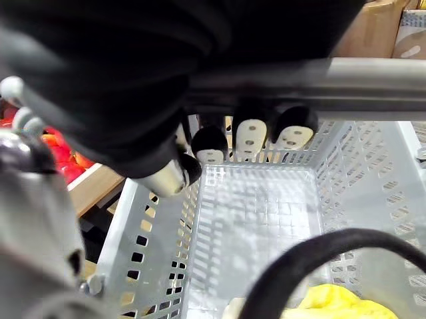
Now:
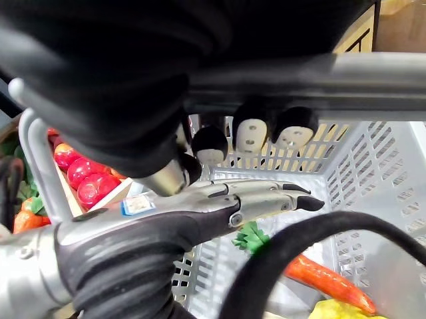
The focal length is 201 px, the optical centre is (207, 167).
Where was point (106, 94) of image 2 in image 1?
on the gripper
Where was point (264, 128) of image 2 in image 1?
on the gripper
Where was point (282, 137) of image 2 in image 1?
on the gripper
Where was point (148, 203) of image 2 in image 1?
hidden
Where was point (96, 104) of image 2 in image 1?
on the gripper
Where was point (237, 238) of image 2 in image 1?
hidden
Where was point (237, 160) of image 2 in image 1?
hidden
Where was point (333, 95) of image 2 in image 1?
on the gripper
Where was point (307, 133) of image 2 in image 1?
on the gripper
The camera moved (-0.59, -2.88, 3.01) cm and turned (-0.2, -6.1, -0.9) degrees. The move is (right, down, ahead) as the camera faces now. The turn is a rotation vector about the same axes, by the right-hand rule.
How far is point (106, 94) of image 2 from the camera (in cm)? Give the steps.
Match in image 1: it moves with the camera, so can't triangulate
Depth ≈ 4.7 cm
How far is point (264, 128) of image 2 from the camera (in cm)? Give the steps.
Match in image 1: it moves with the camera, so can't triangulate
Depth ≈ 8.2 cm
